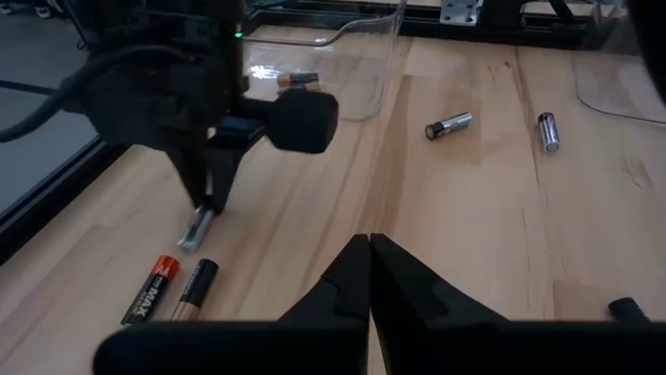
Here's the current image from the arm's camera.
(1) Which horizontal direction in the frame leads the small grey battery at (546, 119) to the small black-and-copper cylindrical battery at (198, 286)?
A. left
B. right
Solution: A. left
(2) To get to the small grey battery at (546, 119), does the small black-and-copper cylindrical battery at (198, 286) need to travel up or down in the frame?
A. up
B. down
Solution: A. up
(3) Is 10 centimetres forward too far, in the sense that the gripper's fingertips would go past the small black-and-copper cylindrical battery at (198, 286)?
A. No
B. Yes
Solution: B. Yes
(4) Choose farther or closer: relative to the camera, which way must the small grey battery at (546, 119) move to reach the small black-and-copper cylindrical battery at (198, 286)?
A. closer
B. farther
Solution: A. closer
